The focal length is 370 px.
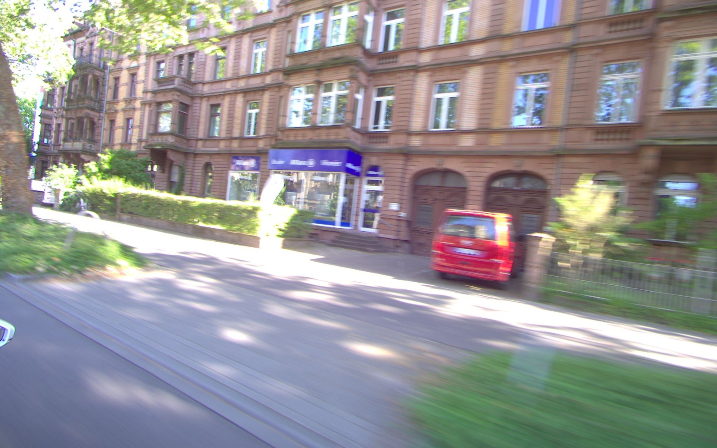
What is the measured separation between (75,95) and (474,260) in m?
42.3

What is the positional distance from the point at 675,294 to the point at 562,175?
253 inches

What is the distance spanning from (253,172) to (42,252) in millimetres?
16383

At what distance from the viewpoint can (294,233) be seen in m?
14.8

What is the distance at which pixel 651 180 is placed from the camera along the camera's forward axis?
11839 millimetres

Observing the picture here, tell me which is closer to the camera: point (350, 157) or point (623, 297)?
point (623, 297)

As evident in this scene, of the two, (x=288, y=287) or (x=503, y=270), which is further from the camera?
(x=503, y=270)

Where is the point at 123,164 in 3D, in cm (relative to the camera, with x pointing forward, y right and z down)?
(2189, -1404, -398)

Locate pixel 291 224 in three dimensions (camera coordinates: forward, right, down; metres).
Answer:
(14.32, -2.68, -0.35)

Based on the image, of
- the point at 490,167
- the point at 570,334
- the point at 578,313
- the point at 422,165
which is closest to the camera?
the point at 570,334

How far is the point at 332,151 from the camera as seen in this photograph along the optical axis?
1728 centimetres

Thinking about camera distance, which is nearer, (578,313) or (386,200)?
(578,313)

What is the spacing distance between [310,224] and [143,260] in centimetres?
792

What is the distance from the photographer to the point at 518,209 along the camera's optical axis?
49.8 feet

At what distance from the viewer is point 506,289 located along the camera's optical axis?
9.83m

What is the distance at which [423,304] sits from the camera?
698 cm

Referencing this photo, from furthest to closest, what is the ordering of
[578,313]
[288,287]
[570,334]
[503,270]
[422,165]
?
1. [422,165]
2. [503,270]
3. [578,313]
4. [288,287]
5. [570,334]

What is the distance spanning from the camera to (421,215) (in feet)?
57.4

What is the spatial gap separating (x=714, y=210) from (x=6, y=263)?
1535cm

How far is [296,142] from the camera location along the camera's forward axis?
743 inches

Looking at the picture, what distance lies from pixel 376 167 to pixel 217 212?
7.67 metres

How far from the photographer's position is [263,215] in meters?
13.2

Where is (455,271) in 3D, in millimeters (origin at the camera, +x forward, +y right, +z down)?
(9582, 2476, 934)
